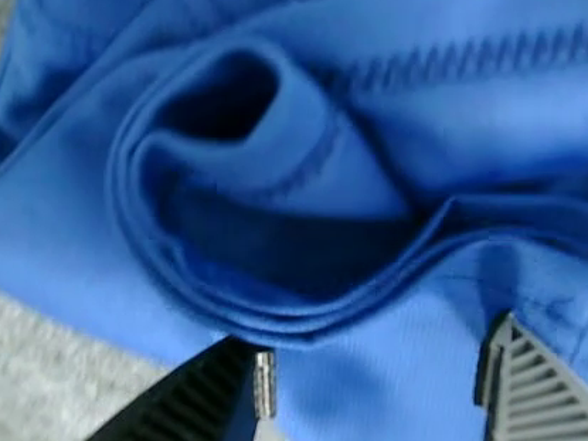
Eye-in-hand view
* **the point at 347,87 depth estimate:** 10.7 centimeters
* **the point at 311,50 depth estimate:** 10.5 centimeters
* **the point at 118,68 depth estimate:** 11.4 centimeters
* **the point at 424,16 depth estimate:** 10.2 centimeters
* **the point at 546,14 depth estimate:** 10.2 centimeters
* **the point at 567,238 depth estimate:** 11.6 centimeters
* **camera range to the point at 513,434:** 9.1 centimeters
